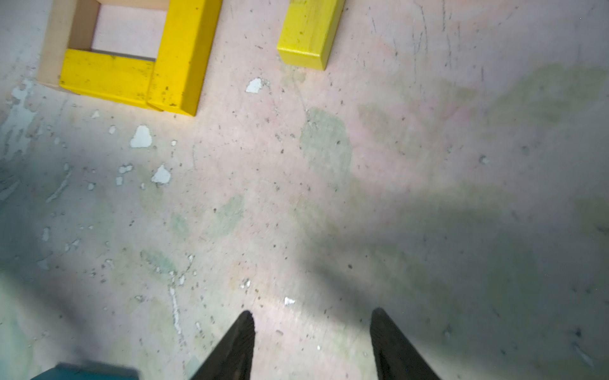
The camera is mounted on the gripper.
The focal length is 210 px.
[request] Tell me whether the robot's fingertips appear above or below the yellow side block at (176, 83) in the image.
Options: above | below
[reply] below
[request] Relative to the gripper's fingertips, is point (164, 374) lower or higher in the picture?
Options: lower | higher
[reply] lower
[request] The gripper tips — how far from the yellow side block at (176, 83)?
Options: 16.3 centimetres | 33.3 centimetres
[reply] 16.3 centimetres
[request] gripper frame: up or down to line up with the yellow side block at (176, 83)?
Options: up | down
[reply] up
